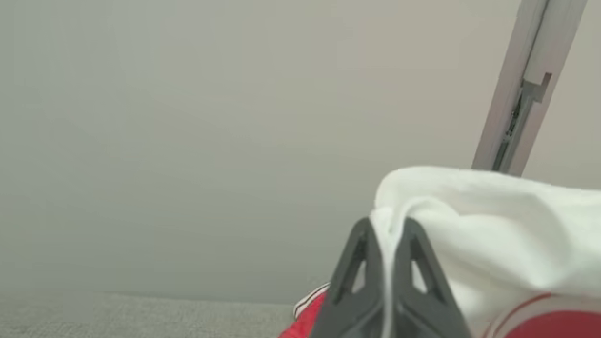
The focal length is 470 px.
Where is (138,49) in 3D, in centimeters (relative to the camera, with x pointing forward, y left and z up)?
(53.7, 16.3, 12.4)

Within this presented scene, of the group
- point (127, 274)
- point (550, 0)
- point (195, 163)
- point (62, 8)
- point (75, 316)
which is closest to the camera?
point (75, 316)

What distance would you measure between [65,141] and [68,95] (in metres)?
0.054

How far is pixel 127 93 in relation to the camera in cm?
55.8

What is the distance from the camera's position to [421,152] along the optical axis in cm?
56.2

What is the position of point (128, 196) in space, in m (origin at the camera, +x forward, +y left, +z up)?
(0.611, 0.201, -0.035)

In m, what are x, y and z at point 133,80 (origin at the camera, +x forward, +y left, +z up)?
(0.551, 0.173, 0.094)

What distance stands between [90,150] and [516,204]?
563 mm

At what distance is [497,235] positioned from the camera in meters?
0.101

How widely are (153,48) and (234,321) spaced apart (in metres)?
0.340

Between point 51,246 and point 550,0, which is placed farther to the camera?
point 51,246

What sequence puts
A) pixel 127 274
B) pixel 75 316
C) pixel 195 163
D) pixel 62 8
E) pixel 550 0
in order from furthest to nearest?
pixel 127 274
pixel 195 163
pixel 62 8
pixel 550 0
pixel 75 316

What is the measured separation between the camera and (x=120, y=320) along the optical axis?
296mm

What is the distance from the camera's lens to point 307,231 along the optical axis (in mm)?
617

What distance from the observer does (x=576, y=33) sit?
48.2 centimetres

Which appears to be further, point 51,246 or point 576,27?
point 51,246

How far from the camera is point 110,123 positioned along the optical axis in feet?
1.879

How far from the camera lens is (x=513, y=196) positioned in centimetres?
10.2

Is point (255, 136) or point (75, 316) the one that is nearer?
point (75, 316)

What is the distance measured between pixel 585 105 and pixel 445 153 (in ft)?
0.587

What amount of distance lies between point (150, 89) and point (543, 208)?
511mm

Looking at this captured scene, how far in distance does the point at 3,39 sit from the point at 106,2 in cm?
11.4

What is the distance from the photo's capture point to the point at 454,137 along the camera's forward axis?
0.552 m
